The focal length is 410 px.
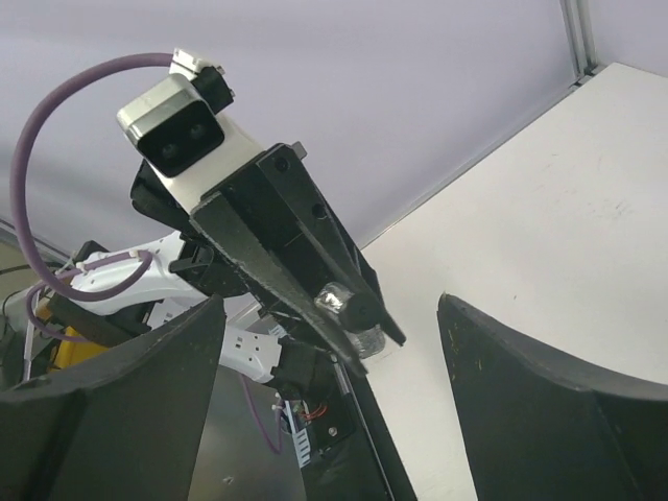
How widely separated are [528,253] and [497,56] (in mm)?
385

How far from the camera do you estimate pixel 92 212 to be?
72.6 cm

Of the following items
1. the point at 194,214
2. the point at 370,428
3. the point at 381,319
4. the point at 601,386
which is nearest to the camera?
the point at 601,386

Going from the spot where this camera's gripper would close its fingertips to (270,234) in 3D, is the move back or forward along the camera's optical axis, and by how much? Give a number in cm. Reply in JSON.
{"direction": "forward", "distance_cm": 7.7}

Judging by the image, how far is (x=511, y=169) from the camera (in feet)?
2.470

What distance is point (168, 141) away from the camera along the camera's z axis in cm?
20.5

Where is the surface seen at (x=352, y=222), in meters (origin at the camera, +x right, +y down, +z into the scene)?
(0.038, -0.074, 0.912)

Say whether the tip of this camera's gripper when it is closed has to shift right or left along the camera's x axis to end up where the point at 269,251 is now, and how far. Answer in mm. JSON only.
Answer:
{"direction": "left", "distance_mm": 34}

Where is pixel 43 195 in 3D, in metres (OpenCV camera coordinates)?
(-0.495, -0.102, 0.683)

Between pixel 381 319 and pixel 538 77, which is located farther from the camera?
pixel 538 77

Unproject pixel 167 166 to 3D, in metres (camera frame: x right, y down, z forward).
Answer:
(-0.089, -0.048, 0.216)

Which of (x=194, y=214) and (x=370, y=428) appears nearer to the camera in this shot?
(x=194, y=214)

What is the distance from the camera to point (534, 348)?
0.094 metres

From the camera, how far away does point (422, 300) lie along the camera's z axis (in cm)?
70.3

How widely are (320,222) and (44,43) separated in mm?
587

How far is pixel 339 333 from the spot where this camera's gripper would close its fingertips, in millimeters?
45

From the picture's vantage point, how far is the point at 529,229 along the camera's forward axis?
0.664 m

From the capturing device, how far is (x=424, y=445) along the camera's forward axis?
57.3 centimetres

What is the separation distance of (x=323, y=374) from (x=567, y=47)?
2.537 feet

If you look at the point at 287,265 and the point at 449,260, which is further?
the point at 449,260

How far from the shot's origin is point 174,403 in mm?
101

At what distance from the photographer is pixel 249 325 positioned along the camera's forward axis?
93.4 centimetres

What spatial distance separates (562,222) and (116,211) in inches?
30.01

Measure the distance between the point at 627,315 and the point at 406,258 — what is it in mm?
364

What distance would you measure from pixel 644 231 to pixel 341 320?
57.4 centimetres

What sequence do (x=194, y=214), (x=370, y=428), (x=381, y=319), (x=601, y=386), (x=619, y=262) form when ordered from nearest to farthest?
1. (x=601, y=386)
2. (x=381, y=319)
3. (x=194, y=214)
4. (x=619, y=262)
5. (x=370, y=428)

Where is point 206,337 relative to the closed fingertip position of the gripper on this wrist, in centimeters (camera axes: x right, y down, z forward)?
(-3.8, 0.8, -2.5)
